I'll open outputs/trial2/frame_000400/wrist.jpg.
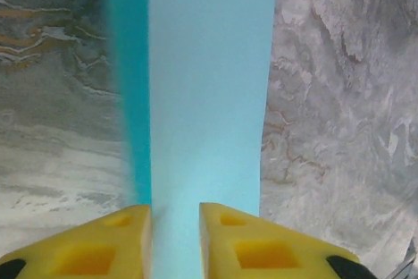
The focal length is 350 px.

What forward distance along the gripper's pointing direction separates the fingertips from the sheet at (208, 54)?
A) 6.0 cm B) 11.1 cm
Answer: A
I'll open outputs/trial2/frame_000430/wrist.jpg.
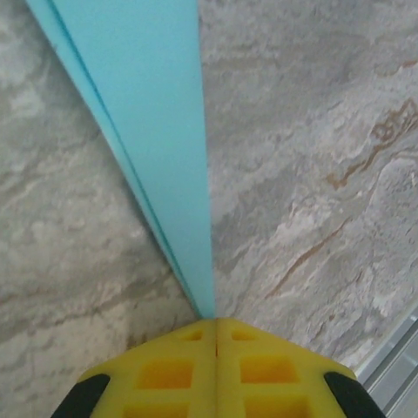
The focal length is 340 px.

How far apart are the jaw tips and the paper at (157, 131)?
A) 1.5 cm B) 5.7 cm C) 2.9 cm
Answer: B
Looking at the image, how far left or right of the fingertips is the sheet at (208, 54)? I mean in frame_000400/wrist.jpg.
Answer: 1.4 cm to the right.
